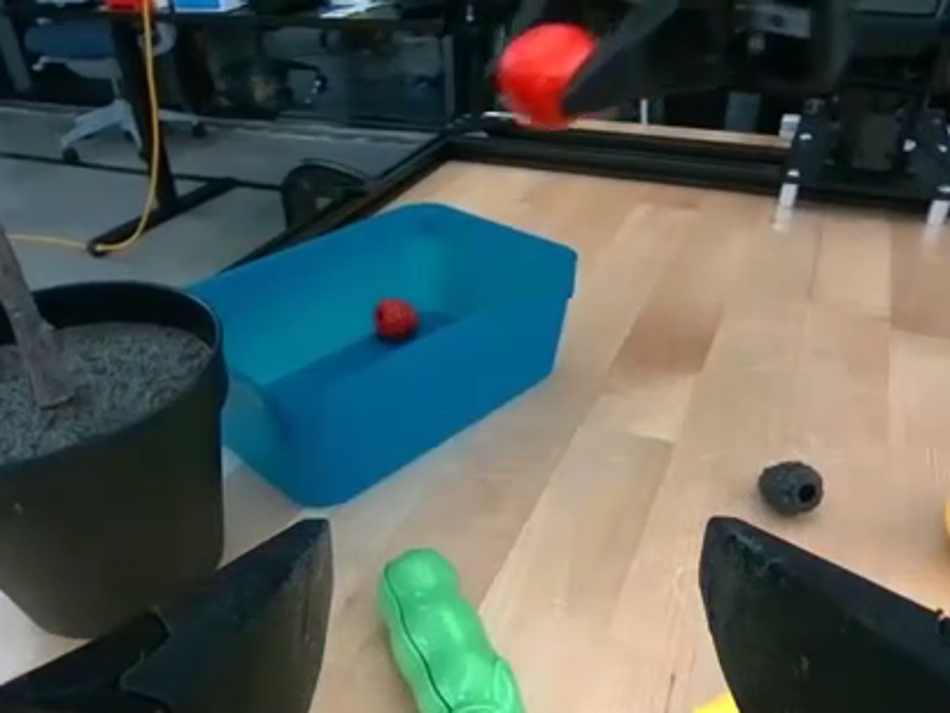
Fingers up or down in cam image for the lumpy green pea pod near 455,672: down
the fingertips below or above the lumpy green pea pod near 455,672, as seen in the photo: above
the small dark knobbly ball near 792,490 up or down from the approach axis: down
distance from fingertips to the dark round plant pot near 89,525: 17.9 cm
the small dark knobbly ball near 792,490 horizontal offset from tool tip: right 13.2 cm
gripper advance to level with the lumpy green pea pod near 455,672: 9.6 cm
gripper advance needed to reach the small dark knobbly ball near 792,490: 18.5 cm
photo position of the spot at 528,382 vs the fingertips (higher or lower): higher
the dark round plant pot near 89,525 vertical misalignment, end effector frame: down 5.5 cm
